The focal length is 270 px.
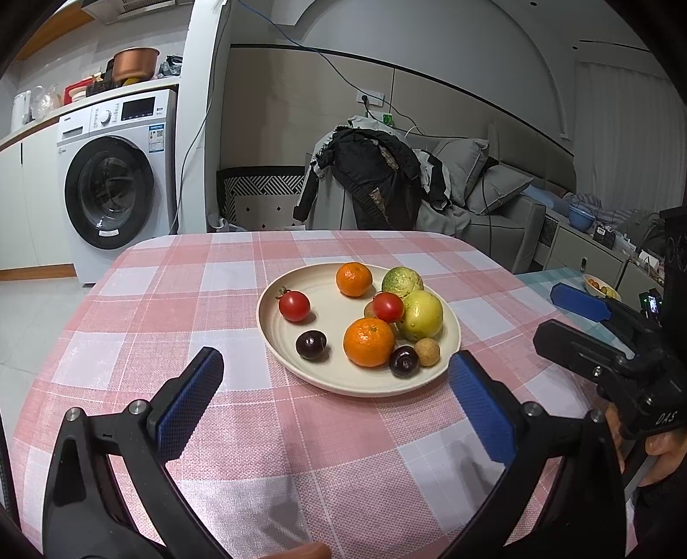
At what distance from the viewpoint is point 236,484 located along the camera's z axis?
12.0 cm

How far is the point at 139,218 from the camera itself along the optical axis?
2.674 feet

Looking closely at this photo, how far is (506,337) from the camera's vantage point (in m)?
0.279

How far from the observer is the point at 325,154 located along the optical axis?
92.7 centimetres

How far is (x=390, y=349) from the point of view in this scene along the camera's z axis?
213 millimetres

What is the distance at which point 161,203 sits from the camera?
0.859m

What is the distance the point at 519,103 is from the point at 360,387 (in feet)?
9.190

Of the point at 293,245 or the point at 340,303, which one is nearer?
the point at 340,303

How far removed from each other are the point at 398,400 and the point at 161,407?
0.582 feet

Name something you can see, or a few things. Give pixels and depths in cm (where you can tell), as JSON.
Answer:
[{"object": "yellow-green guava", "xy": [420, 315], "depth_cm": 23.3}, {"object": "small brown longan", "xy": [428, 352], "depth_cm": 21.6}, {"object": "washing machine", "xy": [117, 181], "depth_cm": 86.7}, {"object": "tablecloth", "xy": [167, 312], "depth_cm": 24.8}, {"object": "cream plate", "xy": [333, 382]}, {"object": "green bumpy fruit", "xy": [402, 282], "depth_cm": 28.0}]

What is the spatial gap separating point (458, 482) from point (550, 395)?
5.81 inches

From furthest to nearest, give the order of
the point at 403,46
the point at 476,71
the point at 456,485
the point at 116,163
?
the point at 476,71 > the point at 403,46 > the point at 116,163 > the point at 456,485

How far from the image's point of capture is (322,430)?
0.552 feet

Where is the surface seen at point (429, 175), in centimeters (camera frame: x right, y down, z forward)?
(38.3, -45.5, 108.4)

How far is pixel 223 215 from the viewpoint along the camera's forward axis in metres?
1.454

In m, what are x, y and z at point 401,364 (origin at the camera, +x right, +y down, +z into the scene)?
(0.047, 0.069, 0.207)

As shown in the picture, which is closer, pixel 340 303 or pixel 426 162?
pixel 340 303

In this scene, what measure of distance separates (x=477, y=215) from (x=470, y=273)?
3.517ft
